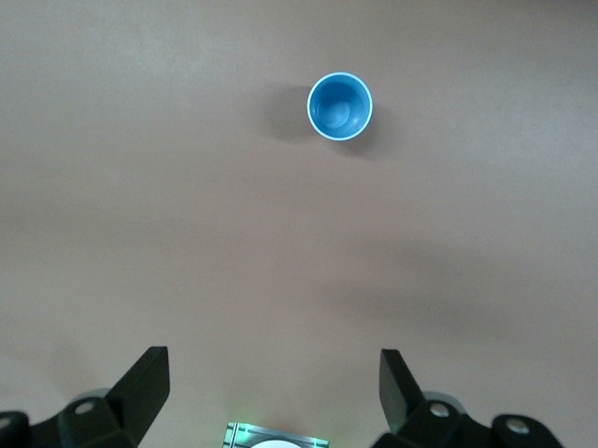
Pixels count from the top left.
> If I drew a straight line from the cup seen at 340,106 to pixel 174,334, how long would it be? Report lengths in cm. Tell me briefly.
Around 47 centimetres, point to point.
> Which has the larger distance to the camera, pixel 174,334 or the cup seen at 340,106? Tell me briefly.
The farther one is pixel 174,334.
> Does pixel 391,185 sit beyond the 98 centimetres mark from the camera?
no
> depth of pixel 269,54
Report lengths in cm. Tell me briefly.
Estimated at 52 centimetres.
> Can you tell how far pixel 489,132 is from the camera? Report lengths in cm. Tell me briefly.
54 centimetres, roughly.
